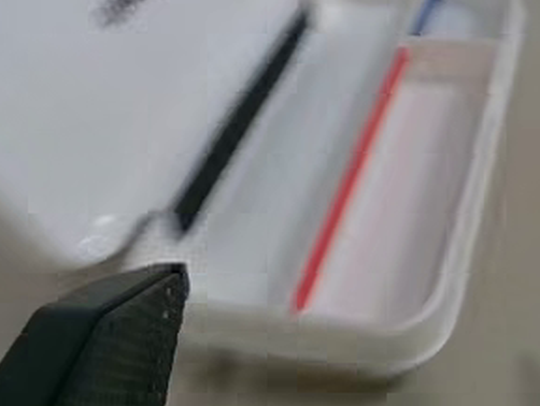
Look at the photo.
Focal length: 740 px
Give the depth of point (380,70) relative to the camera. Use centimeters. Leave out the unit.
27.7
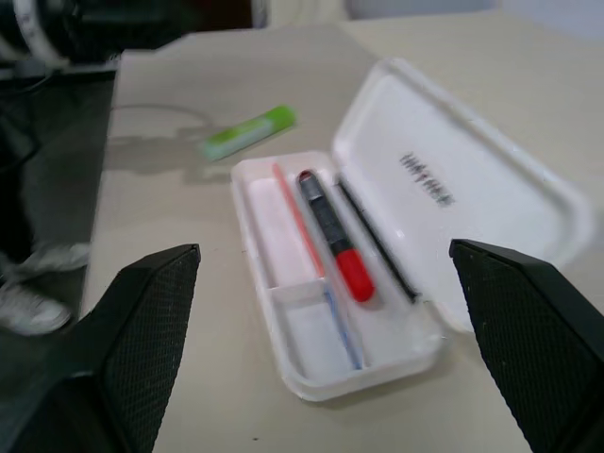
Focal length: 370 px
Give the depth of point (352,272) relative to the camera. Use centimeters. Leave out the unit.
22.7
